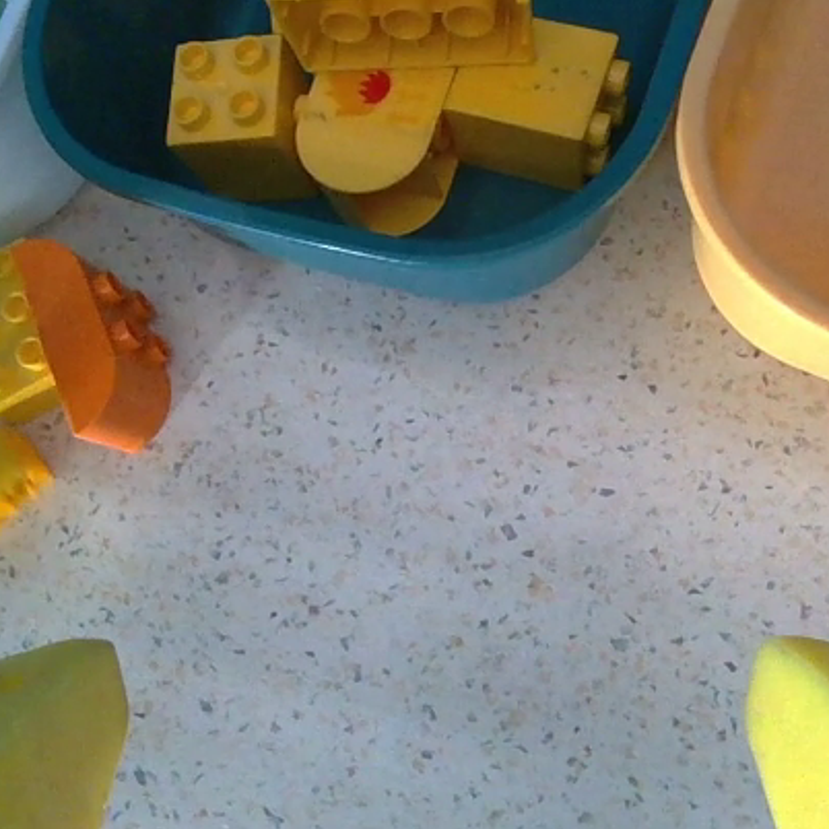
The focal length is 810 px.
[request] Would the yellow-orange tray located at x=790, y=310 be to the right of the fingers in this picture?
A. Yes
B. No
[reply] A. Yes
[request] Where the yellow-orange tray located at x=790, y=310 is the reference, is the dark teal tray located at x=380, y=248 right or left of it in the photo?
A. right
B. left
[reply] B. left
[request] In which vertical direction within the image would the gripper move away from the yellow-orange tray located at x=790, y=310?
A. down
B. up
[reply] A. down
[request] Does moving the gripper forward 200 millimeters result in the fingertips passing the dark teal tray located at x=380, y=248?
A. No
B. Yes
[reply] B. Yes
[request] Which vertical direction in image space decreases the gripper's distance from the dark teal tray located at x=380, y=248?
A. up
B. down
[reply] A. up
